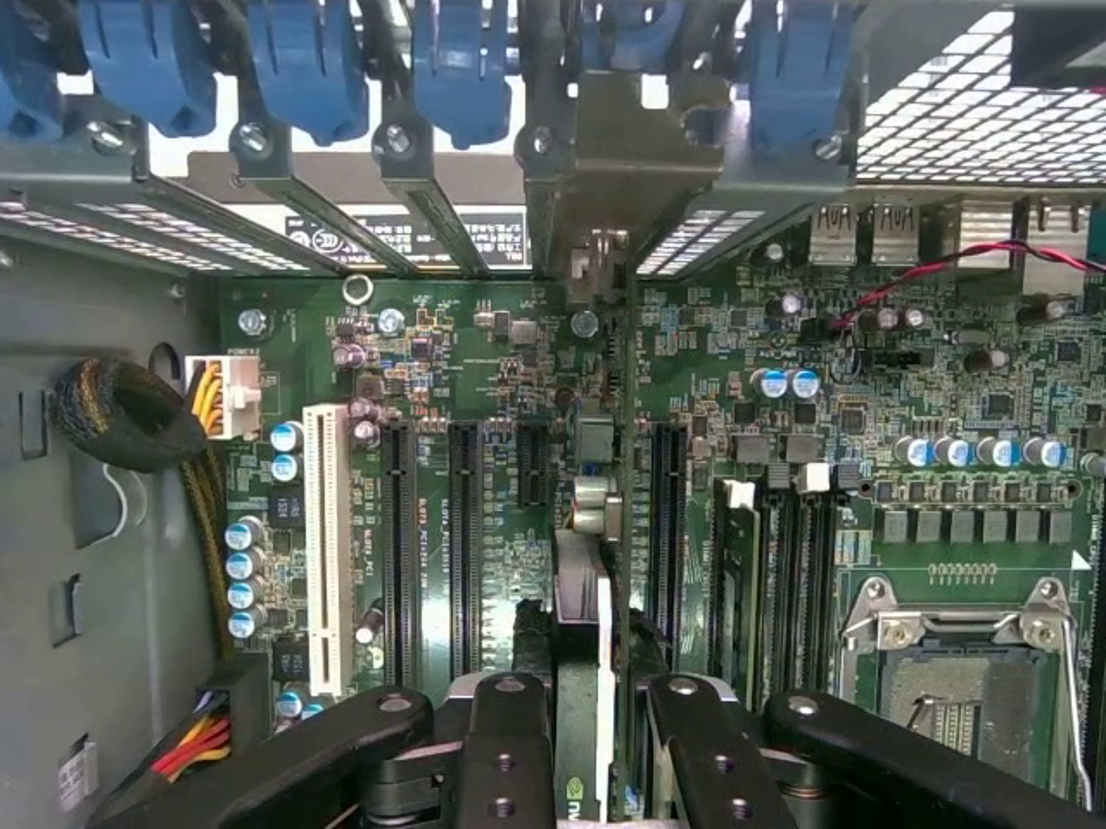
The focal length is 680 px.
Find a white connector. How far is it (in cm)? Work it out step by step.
Location: (324, 422)
Opposite edges: (325, 404), (331, 693)
Span in the image = √((331 − 325)² + (693 − 404)²) = 289 px
Physical span ≈ 8.6 cm
Depth = focal length × physical span ÷ span in the image = 680 × 8.6 ÷ 289 = 20.2 cm
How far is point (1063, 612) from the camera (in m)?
0.214
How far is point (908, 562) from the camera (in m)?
0.213
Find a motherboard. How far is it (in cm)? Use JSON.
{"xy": [866, 505], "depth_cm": 21.2}
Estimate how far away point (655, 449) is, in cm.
20.7
